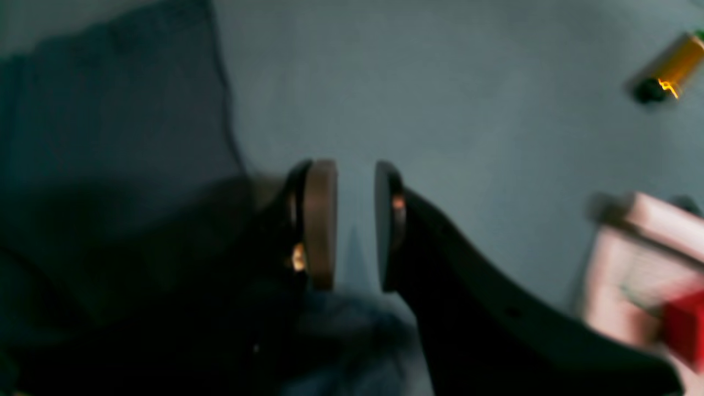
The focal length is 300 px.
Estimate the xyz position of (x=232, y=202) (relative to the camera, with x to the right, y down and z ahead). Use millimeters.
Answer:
(-66, 2, 166)

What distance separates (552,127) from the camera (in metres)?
0.15

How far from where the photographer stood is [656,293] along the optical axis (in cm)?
15.5

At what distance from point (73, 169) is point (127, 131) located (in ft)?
0.13

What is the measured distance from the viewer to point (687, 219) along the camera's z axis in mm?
146

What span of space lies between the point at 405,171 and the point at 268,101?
82mm

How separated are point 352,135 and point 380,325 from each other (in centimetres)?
10.5

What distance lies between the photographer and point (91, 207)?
0.558 ft

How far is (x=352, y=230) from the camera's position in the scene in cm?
16.4

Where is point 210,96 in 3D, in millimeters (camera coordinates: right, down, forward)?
(-77, -55, 164)

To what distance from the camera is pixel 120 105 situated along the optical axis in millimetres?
166

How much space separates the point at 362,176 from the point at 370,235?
32 mm

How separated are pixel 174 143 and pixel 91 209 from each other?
0.204ft

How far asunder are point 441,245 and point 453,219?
0.305 feet

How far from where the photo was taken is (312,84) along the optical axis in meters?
0.16

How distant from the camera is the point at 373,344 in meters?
0.17

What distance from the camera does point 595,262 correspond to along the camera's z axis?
0.16 m

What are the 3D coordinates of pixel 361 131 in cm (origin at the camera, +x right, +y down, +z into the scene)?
(0.4, -3.5, 16.0)
